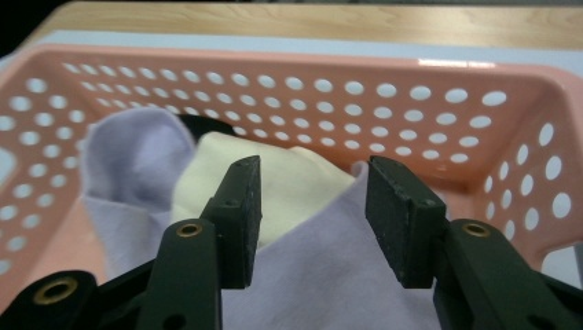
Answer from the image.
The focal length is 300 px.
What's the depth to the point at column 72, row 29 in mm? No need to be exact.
Around 385 mm
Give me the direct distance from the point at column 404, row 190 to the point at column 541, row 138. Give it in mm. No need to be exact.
Around 81 mm
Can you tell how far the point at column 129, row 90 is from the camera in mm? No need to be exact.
Around 195 mm
